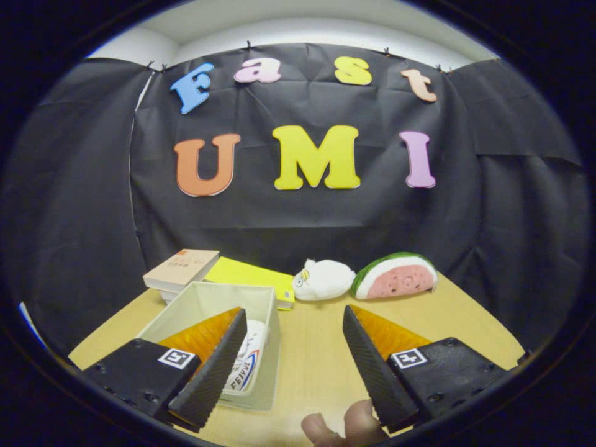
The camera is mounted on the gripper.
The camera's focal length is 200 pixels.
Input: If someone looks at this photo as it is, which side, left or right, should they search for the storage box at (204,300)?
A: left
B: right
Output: A
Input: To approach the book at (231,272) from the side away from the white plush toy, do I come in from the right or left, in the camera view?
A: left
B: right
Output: A
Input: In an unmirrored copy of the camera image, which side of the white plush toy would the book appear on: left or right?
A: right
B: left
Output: B
